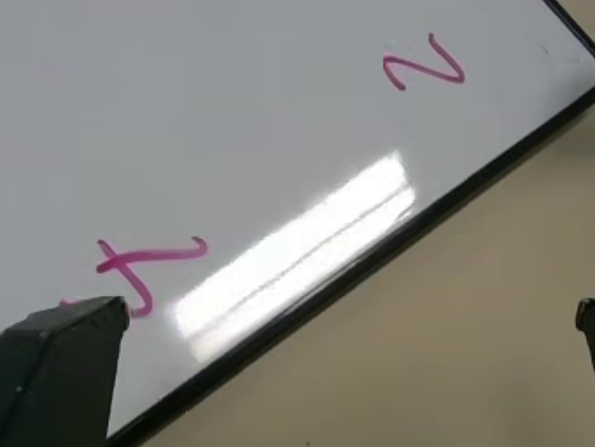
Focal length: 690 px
Point [263, 135] — depth (centimetres)? Round it. Leave out the unit.
20
What's the distance from my viewpoint to point [366, 186] (centimetres)? Round it. Leave out the unit.
20
Which is closer to the camera if you compare point [207, 356] and point [468, 223]?
point [207, 356]
how far is it point [263, 135] to point [352, 127]
I need it in centimetres. Round it. Leave out the unit.
3
Are the camera and point [352, 127] separated by more than 10 centimeters? Reply YES or NO.
YES
Point [161, 120] is how far from point [417, 193] (centimetres)? Round it. Leave out the unit.
8
What's the z-distance of point [417, 193] from the camera (centimetres)? Round it. Leave out the unit.
20
